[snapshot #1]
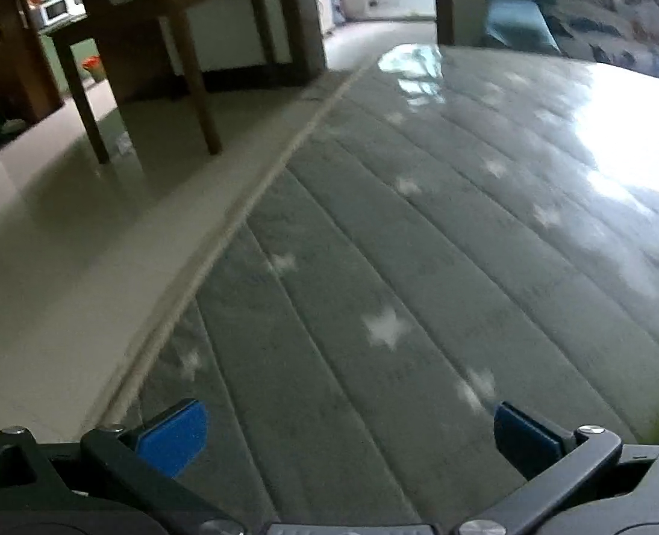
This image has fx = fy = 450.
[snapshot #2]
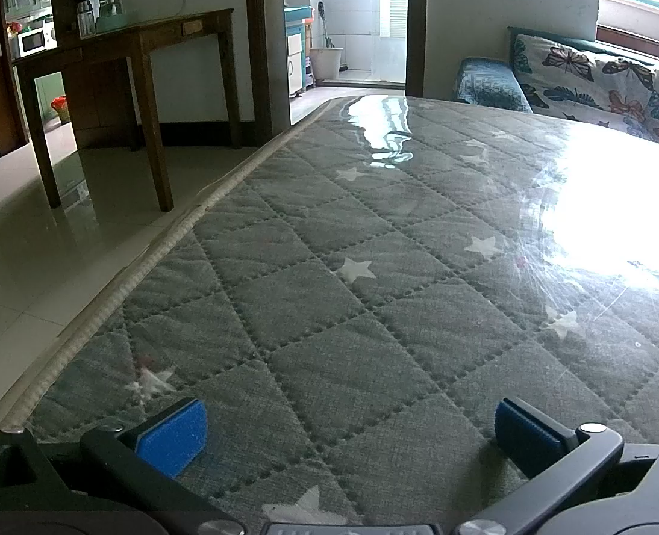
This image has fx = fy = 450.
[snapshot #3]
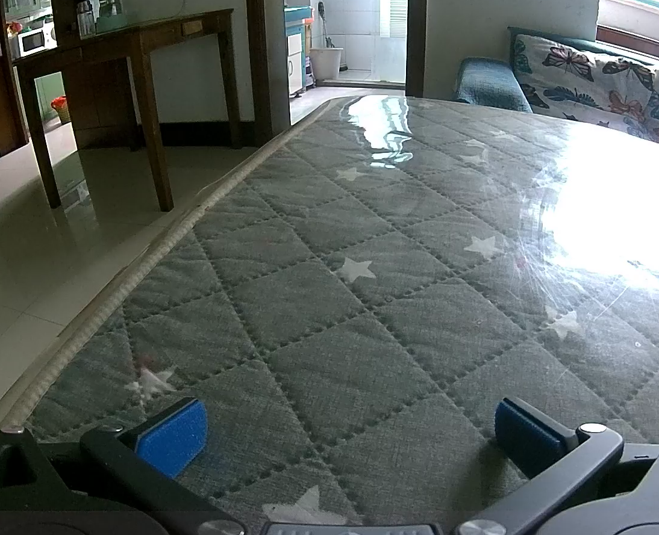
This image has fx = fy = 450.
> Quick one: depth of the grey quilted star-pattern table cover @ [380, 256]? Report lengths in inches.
9.4 inches
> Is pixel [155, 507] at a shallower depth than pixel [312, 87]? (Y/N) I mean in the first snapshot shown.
Y
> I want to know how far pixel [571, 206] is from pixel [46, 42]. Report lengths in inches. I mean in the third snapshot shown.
181.3 inches
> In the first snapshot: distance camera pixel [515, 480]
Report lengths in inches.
6.4 inches
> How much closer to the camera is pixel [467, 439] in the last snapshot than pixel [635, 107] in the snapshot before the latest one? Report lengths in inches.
48.9 inches
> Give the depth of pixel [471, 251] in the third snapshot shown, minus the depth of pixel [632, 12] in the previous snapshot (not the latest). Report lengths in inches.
-61.9 inches
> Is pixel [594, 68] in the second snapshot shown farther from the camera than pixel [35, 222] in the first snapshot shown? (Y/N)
N
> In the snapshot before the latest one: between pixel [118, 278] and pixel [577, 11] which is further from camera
Pixel [577, 11]
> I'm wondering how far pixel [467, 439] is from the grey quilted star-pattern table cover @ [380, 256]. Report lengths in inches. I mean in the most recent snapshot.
4.7 inches
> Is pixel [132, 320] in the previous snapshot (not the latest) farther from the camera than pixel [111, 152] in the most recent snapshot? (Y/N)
N
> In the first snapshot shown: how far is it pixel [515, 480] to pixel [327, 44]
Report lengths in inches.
125.7 inches
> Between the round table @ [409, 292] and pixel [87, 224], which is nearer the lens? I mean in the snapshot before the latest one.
The round table @ [409, 292]
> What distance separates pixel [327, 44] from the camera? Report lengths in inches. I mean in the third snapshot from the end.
113.7 inches
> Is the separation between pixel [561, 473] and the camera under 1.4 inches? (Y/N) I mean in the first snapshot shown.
N
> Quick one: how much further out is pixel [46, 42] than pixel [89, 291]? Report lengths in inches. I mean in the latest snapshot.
72.5 inches
